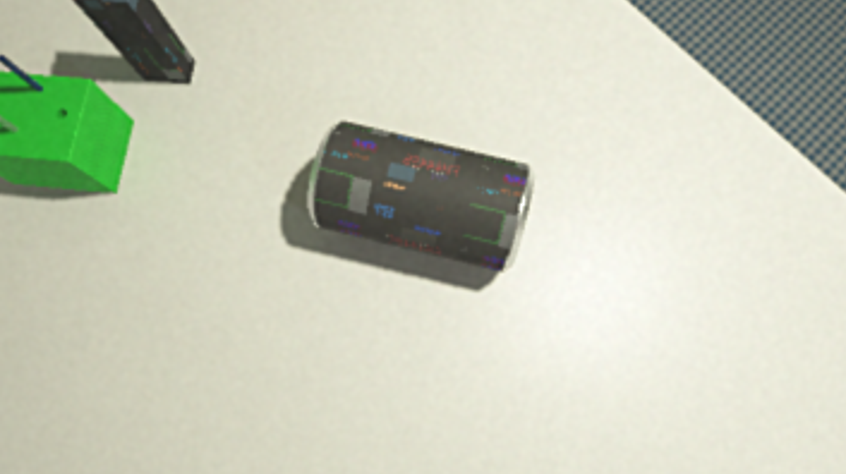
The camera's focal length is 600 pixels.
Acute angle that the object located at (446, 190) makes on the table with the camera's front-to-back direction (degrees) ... 72°
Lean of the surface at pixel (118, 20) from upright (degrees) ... 0°
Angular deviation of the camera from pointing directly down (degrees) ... 16°
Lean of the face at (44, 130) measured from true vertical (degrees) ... 89°
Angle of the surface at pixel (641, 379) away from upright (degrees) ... 90°
